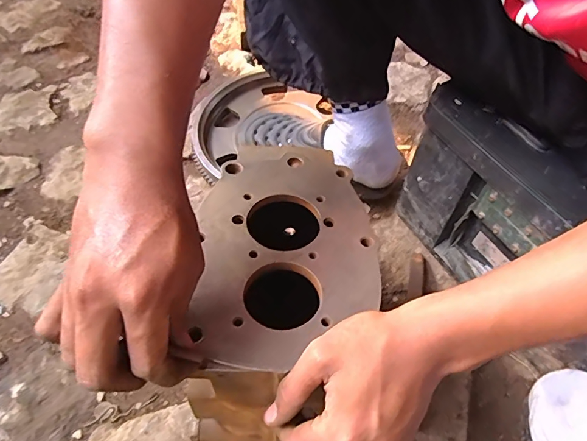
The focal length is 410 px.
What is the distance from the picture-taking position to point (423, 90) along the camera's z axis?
88.3cm

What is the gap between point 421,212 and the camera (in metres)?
0.59

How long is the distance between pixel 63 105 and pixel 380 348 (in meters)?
0.88

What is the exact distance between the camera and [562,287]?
229 millimetres

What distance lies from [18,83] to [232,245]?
852 millimetres

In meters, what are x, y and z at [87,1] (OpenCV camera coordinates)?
(-0.557, -0.597, 1.175)

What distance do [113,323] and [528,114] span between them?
42.3cm

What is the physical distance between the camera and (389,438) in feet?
0.84

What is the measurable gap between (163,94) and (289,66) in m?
0.29

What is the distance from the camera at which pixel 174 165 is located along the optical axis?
27.5cm

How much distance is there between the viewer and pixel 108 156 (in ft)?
0.86

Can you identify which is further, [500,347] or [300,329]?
[300,329]

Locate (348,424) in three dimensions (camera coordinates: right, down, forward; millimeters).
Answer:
(34, 125, 251)

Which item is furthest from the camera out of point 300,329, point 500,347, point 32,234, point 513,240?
point 32,234

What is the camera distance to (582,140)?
1.218ft

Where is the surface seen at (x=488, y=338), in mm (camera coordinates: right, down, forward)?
(123, 74, 251)

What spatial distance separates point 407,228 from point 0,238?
64.8 centimetres

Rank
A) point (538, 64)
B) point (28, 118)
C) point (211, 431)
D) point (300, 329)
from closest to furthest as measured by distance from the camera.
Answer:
1. point (300, 329)
2. point (538, 64)
3. point (211, 431)
4. point (28, 118)

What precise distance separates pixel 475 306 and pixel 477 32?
280mm

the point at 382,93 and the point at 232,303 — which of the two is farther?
the point at 382,93

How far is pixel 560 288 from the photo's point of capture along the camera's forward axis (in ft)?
0.75

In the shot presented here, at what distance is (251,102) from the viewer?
0.82m

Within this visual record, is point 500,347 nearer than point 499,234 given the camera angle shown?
Yes
